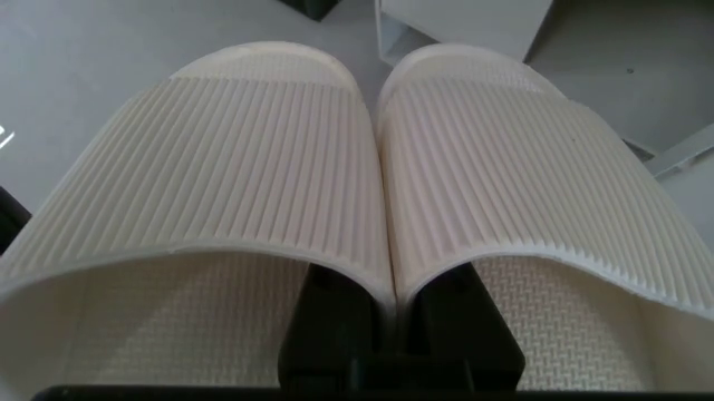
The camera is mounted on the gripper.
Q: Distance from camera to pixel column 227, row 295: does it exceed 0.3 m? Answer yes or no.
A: No
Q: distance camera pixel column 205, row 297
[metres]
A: About 0.130 m
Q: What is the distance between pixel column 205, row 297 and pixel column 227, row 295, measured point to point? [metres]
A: About 0.007 m
